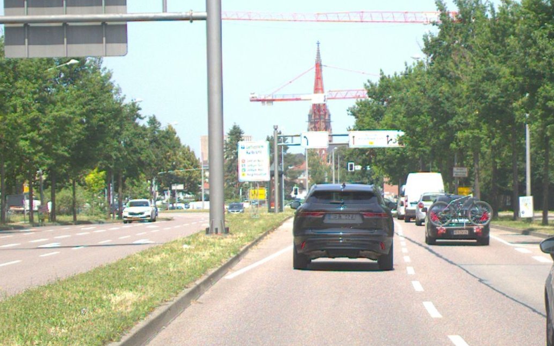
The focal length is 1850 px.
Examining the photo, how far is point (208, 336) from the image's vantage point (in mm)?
18811

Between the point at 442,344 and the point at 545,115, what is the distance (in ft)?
181

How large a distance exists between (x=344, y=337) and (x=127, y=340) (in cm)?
334

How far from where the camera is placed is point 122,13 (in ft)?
162

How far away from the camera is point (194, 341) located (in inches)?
710

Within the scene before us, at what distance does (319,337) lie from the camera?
61.6ft

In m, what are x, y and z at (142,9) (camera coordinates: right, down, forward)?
(-3.62, -4.35, 49.74)

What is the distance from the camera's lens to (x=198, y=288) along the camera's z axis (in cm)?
2427

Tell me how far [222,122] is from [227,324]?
29.4 meters

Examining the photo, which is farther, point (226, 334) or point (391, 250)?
point (391, 250)

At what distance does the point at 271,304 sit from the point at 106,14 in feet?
87.3

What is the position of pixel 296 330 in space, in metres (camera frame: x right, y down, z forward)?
(0.21, 1.67, 19.64)

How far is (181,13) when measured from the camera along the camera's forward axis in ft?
162

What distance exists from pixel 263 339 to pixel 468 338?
82.9 inches

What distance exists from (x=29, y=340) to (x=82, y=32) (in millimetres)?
35265

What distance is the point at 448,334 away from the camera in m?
19.2

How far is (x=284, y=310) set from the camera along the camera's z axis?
2269 cm

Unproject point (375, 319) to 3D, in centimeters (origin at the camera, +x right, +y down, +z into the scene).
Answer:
(114, 169, 2134)

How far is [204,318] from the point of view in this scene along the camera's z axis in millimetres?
21313
